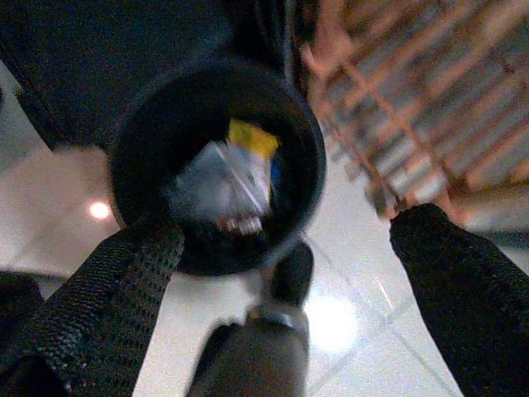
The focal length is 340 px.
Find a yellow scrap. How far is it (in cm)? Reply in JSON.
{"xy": [254, 139], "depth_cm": 46.1}
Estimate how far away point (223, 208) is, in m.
0.469
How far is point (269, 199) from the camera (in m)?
0.474
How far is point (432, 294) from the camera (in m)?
0.081
